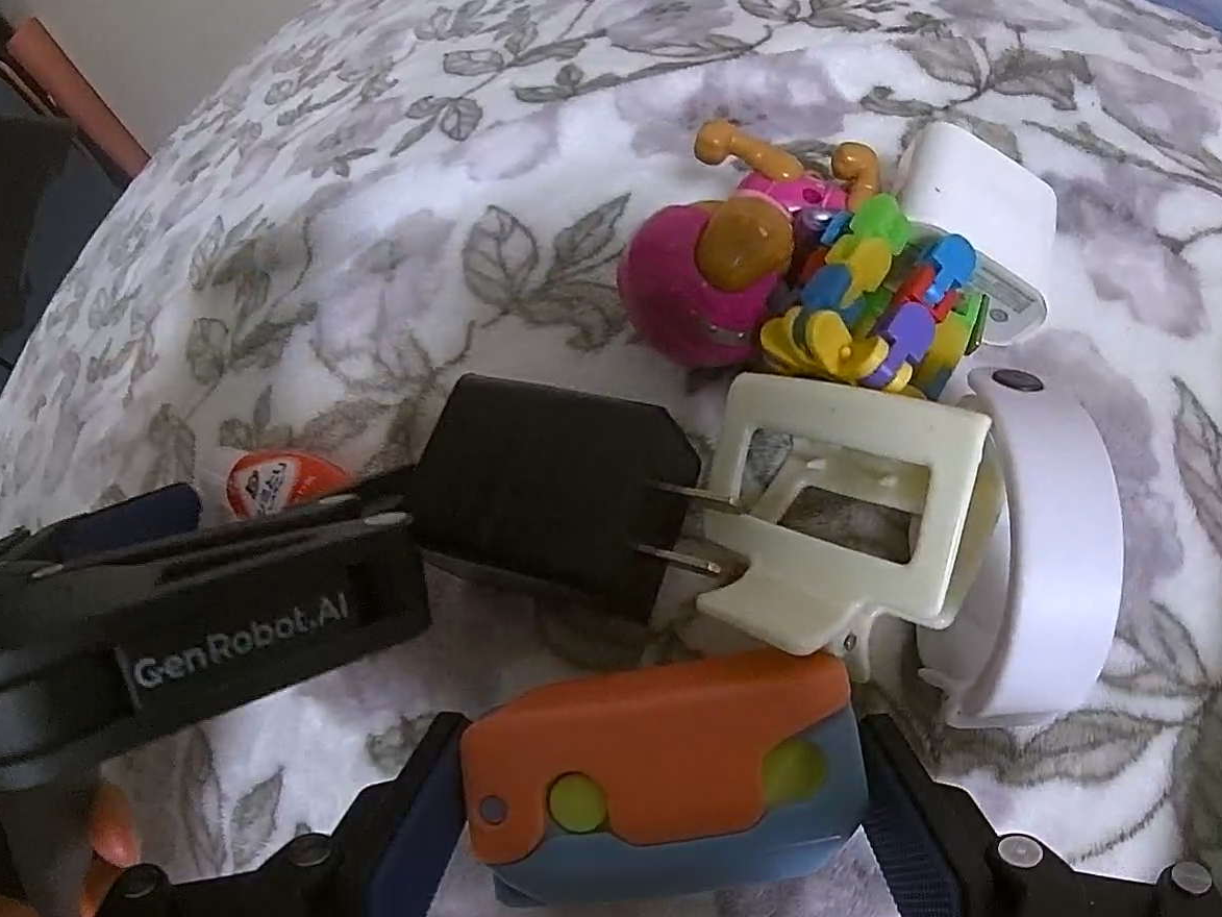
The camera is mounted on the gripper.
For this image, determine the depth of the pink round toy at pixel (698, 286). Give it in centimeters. Depth: 12.1 cm.
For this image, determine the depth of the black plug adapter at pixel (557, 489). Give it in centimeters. Depth: 11.5 cm.
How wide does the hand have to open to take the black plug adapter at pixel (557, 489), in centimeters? I'd say 3.6 cm.
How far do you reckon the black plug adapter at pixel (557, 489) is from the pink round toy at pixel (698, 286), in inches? ~2.0 in
